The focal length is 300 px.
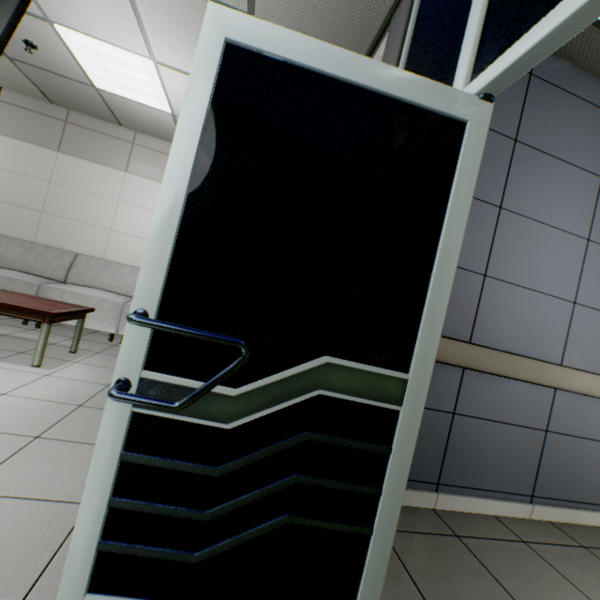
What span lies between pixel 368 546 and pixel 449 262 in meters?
1.02

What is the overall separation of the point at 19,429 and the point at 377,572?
6.87 feet

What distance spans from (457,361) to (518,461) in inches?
38.0

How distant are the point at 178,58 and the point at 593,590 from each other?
514 centimetres

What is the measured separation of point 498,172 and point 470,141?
1322 mm

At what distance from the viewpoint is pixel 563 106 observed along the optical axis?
7.15ft

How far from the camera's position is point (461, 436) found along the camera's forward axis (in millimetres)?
2078

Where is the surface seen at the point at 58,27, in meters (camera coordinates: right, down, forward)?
(-2.45, -2.77, 3.05)

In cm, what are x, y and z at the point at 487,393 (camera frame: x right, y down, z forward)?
(132, 66, 211)

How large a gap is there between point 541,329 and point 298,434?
214 centimetres

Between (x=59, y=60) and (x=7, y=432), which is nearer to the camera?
(x=7, y=432)

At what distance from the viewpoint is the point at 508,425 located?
216 centimetres

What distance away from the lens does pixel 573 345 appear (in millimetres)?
2258

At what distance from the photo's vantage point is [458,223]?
106 cm

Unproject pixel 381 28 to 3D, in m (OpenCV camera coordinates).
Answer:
(0.62, -2.06, 2.28)

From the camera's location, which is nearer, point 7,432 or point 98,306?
point 7,432

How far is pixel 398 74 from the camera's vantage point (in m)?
1.03

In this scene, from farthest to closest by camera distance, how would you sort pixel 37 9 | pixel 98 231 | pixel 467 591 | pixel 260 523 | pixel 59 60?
pixel 98 231 > pixel 59 60 > pixel 37 9 > pixel 467 591 > pixel 260 523

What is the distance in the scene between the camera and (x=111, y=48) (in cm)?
316

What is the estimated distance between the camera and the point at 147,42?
9.78 ft

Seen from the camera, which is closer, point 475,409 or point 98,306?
point 475,409

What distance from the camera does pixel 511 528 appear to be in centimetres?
201

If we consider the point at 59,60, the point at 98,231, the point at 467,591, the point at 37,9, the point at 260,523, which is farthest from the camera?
the point at 98,231
